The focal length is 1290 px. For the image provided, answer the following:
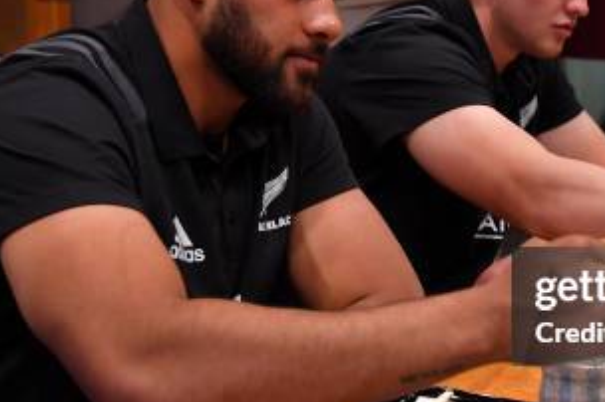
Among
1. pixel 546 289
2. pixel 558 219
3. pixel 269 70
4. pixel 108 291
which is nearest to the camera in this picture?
pixel 546 289

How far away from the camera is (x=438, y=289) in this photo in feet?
8.76

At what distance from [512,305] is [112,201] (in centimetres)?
48

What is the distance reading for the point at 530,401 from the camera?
5.55ft

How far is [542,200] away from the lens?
2.22 m

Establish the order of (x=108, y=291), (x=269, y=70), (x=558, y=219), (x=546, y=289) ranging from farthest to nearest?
(x=558, y=219)
(x=269, y=70)
(x=108, y=291)
(x=546, y=289)

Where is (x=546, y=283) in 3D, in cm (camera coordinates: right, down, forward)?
(23, 8, 119)

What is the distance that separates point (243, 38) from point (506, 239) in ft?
3.78

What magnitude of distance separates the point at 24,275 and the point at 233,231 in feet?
1.39

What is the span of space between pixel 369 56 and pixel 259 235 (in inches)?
28.8

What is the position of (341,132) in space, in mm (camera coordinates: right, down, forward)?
(76, -135, 2525)

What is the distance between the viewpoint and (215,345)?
139 cm

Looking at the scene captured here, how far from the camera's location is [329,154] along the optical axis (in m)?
1.99

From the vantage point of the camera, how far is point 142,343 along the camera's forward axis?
55.2 inches

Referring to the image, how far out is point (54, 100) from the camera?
5.19 ft

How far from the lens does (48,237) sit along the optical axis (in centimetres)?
144

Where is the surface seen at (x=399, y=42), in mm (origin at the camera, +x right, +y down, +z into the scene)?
(185, -304, 2461)

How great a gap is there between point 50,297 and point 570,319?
22.7 inches

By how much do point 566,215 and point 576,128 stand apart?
2.54 feet

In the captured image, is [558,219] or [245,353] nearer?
[245,353]

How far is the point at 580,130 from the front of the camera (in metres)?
2.91

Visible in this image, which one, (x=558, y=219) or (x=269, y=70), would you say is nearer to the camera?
(x=269, y=70)

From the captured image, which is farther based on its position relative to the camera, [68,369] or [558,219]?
[558,219]
